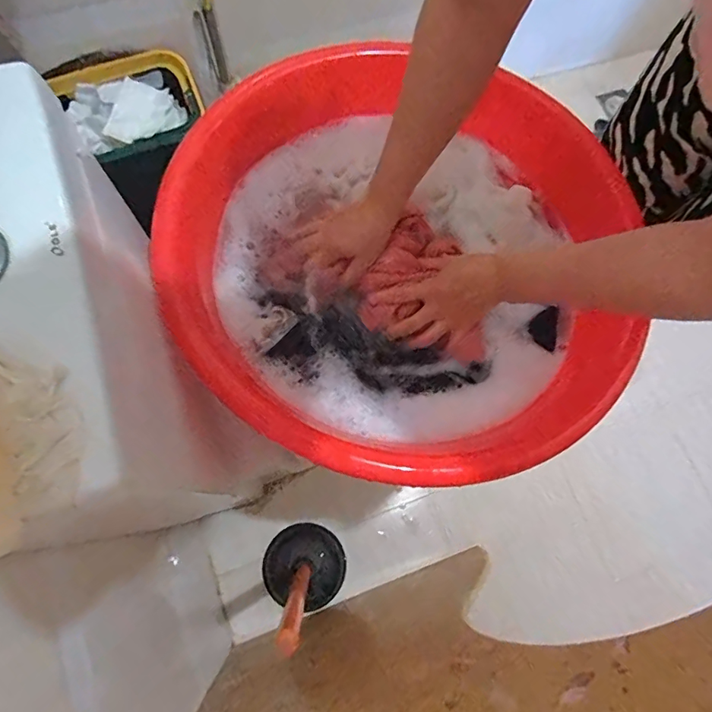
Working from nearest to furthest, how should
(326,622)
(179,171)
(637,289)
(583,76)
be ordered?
(637,289) < (179,171) < (326,622) < (583,76)

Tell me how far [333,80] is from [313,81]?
0.090ft

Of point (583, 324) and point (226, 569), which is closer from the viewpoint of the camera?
point (583, 324)

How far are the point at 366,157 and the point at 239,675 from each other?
758 millimetres

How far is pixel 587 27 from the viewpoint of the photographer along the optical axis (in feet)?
4.048

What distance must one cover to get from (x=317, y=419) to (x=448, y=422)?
0.489 ft

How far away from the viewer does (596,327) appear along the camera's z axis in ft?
1.719

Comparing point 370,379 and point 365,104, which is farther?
point 365,104

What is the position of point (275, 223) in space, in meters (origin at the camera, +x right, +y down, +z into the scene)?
(-0.101, -0.166, 0.576)

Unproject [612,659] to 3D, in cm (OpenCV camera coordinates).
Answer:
(21.1, 24.9, 37.6)

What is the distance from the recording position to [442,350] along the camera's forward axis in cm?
54.2

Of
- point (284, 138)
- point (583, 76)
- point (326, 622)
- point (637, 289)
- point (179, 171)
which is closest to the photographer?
point (637, 289)

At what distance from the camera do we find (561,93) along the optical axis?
136.9 cm

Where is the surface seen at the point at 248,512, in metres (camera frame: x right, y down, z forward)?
(-0.224, 0.325, 0.936)

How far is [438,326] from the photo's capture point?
1.760 feet

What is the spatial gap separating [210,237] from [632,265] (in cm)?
43.4

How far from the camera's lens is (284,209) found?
0.583 metres

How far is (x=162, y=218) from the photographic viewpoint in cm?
48.7

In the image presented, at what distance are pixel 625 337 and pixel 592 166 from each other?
0.268 meters

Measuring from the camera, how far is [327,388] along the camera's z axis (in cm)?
51.2

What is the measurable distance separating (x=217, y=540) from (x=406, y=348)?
2.029 feet

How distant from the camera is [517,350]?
546 mm

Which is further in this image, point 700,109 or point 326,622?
point 326,622
